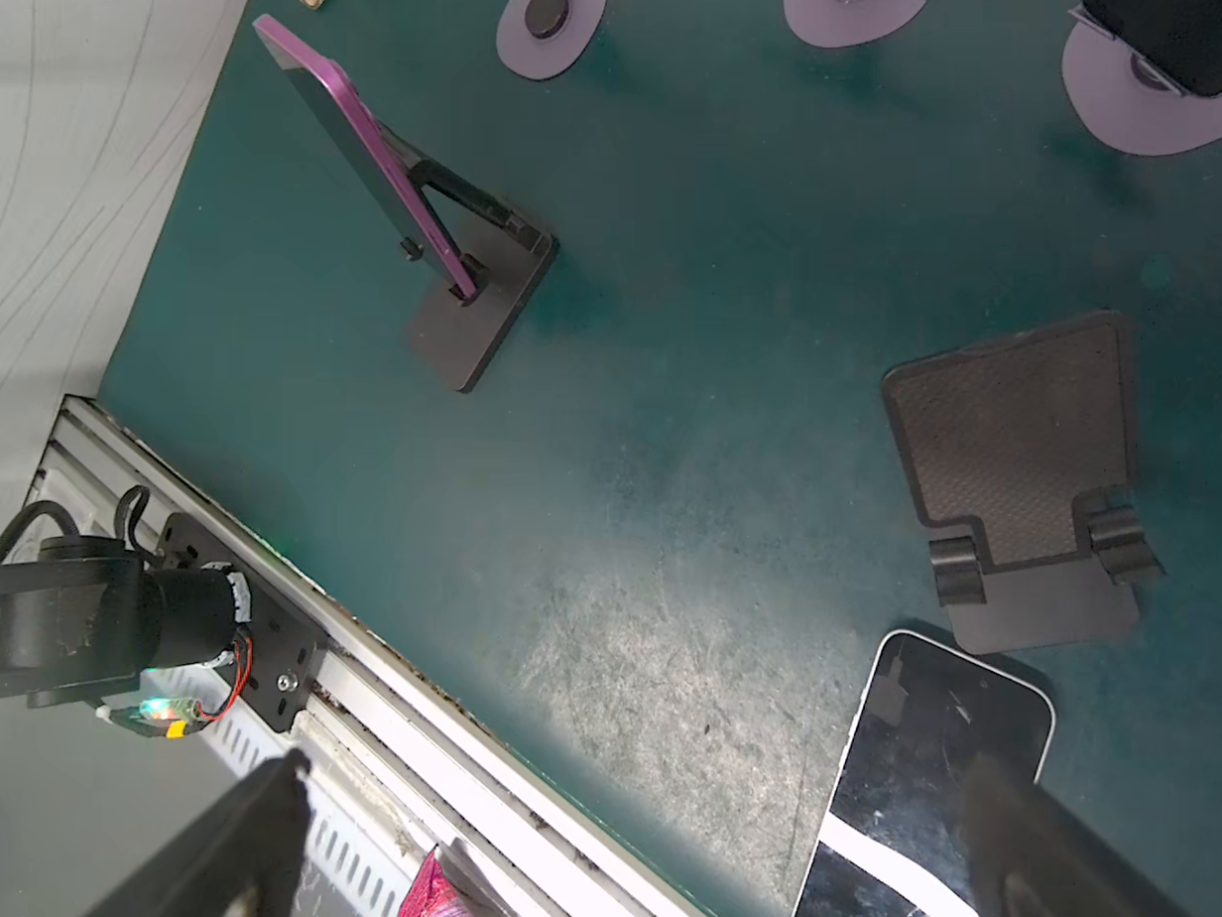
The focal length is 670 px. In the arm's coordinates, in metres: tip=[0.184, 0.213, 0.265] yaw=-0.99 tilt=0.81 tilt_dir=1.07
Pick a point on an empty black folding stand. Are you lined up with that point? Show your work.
Empty black folding stand: at (1008, 457)
Where the gripper would land if lowered straight down: (866, 641)
Error right in the picture ≈ 0.062 m
Error up in the picture ≈ 0.063 m
Picture right, in the arm's axes = (cos(yaw), sin(yaw)) = (cos(-0.99), sin(-0.99)) = (0.549, -0.836)
Picture up, in the arm's axes = (-sin(yaw), cos(yaw)) = (0.836, 0.549)
Move = error right × picture right + error up × picture up = 0.062 × (0.549, -0.836) + 0.063 × (0.836, 0.549) = (0.087, -0.017) m
Goal = tip + move = (0.184, 0.213) + (0.087, -0.017) = (0.271, 0.196) m
Distance to move = √(0.087² + (-0.017)²) = 0.089 m
Lined up (within 0.02 m)? 0.089 ≥ 0.02, so no
